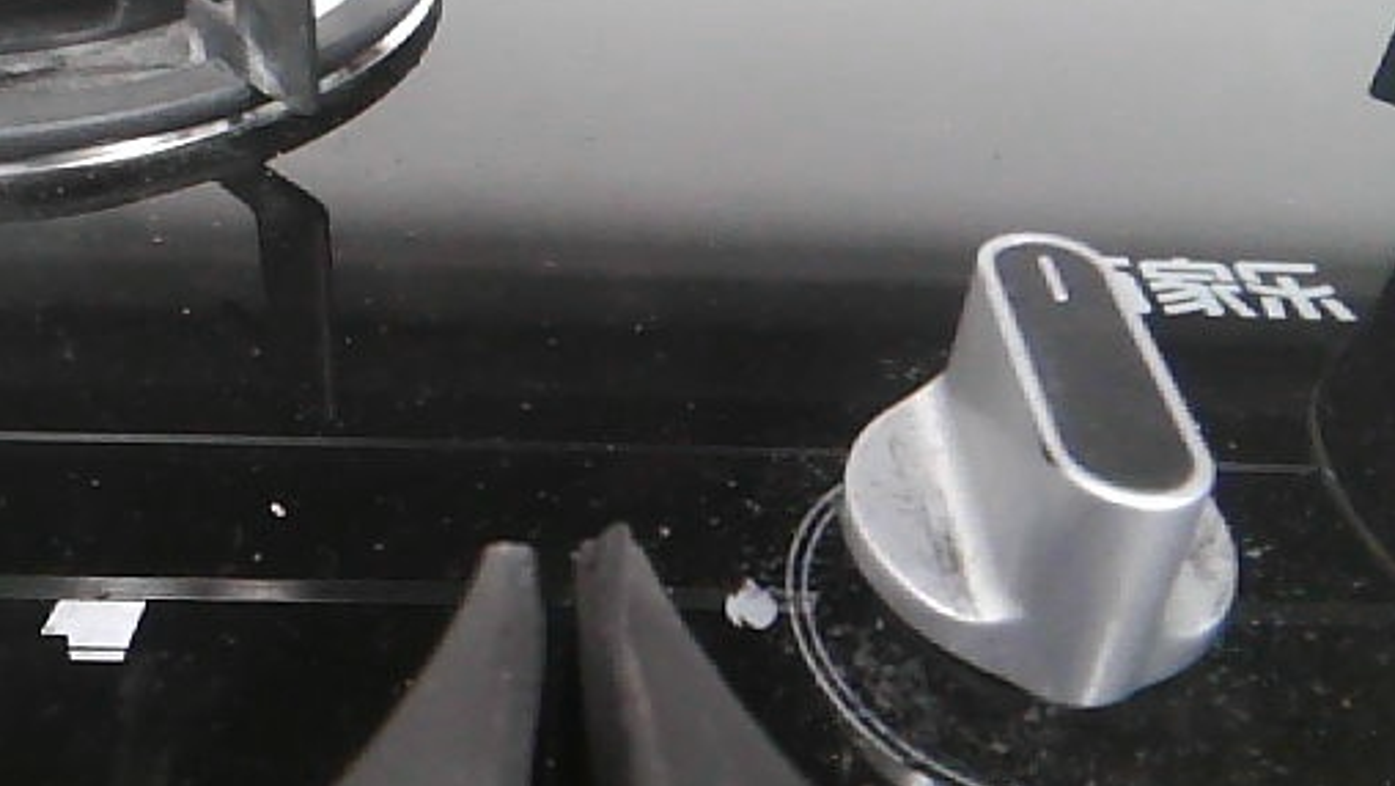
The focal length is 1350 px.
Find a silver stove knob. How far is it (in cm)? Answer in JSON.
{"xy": [1031, 512], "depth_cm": 14.2}
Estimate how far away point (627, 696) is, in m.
0.08
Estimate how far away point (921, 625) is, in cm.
15.8
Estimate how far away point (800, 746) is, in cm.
15.4
